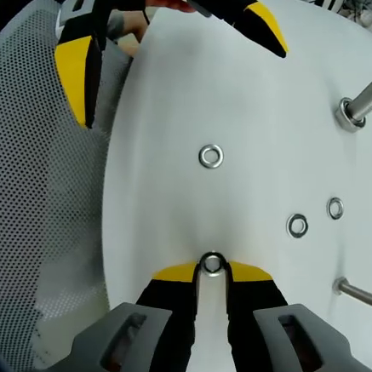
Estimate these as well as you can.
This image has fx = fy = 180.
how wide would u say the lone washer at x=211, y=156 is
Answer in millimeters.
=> ~19 millimeters
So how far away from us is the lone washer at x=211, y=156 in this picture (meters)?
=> ~0.140 meters
